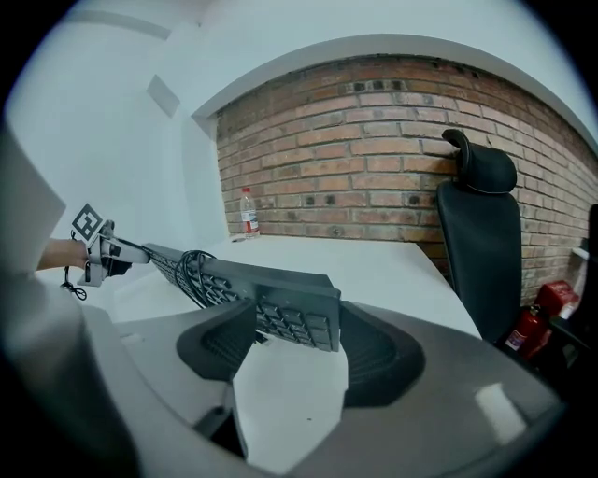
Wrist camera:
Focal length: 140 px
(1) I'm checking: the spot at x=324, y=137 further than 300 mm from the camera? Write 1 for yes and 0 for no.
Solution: 1
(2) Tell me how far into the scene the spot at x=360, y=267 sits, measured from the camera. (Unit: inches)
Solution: Approx. 12.5 in.
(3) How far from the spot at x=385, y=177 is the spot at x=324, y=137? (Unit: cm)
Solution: Approx. 24.8 cm.
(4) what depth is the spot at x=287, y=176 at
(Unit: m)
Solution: Approx. 0.532 m.
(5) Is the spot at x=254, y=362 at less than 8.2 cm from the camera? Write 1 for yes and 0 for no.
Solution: 0
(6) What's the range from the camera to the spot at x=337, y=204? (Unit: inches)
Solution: Approx. 19.2 in.
